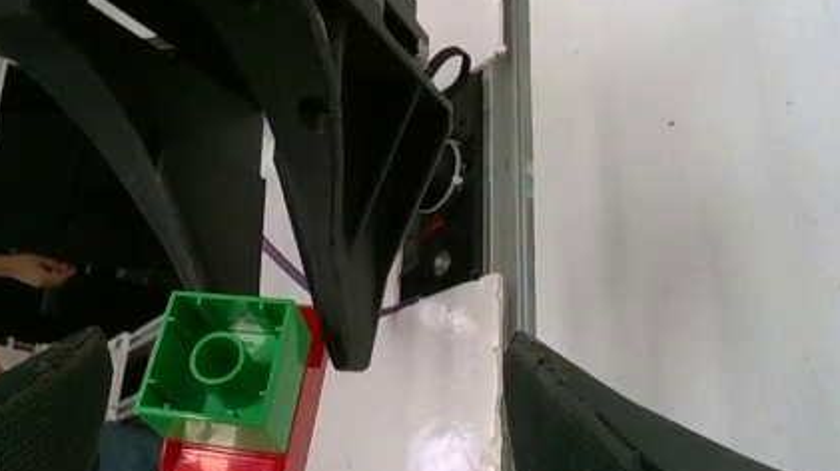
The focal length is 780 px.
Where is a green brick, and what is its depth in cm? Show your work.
Location: (230, 356)
Edge pixels: (152, 356), (299, 381)
Apparent size = √((299 − 152)² + (381 − 356)²) = 149 px
Physical size ≈ 3.5 cm
Depth = focal length × physical size ÷ apparent size = 780 × 3.5 ÷ 149 = 18.3 cm
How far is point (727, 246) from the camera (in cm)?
44.5
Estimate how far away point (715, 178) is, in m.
0.47
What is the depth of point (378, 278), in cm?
21.8
